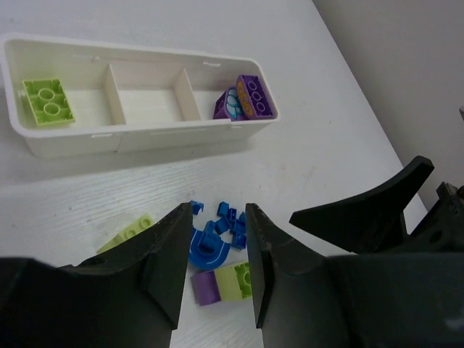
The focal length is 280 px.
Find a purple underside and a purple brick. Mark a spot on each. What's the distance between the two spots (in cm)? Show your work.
Purple underside: pixel (204, 282), depth ≈ 28.7 cm
Purple brick: pixel (254, 98), depth ≈ 36.6 cm
Difference in the image plane ≈ 21.6 cm
Depth difference = 36.6 - 28.7 = 7.9 cm
Distance = sqrt(difference in the image plane^2 + depth difference^2) = sqrt(21.6^2 + 7.9^2) = 23.0 cm
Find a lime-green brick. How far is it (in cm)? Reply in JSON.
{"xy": [47, 99], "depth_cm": 26.1}
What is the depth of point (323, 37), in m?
0.655
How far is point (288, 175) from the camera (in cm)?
42.8
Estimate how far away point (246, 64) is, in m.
0.385
